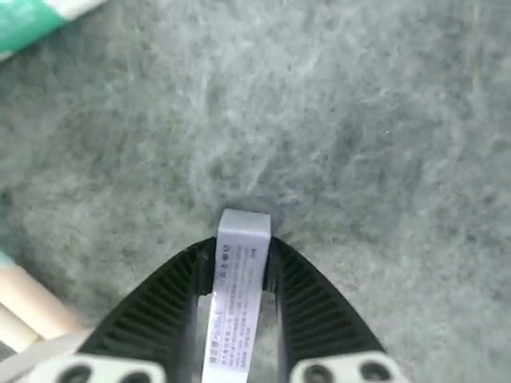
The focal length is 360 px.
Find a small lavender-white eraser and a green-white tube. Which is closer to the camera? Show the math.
Small lavender-white eraser: at (239, 276), depth ≈ 11.6 cm
Green-white tube: at (36, 21), depth ≈ 9.1 cm
Comparison: 9.1 < 11.6
Answer: green-white tube
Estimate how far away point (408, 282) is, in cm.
13.1
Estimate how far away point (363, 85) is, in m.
0.107
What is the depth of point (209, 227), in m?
0.125
